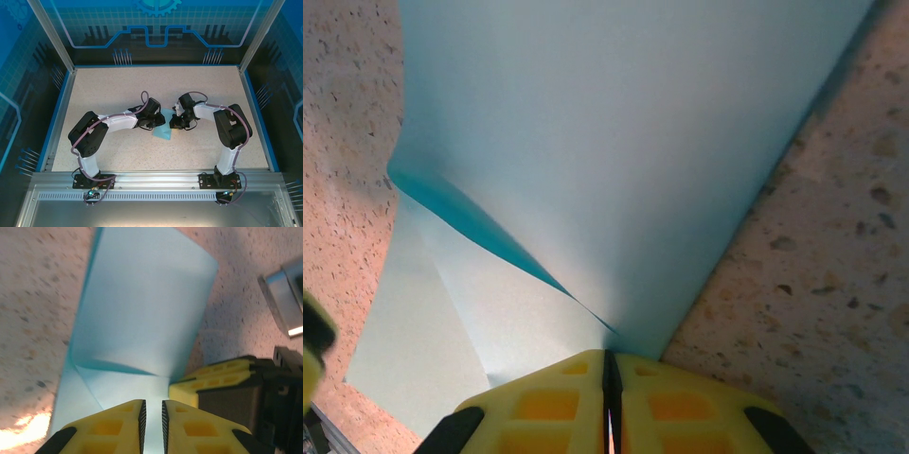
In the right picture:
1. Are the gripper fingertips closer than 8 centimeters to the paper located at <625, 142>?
yes
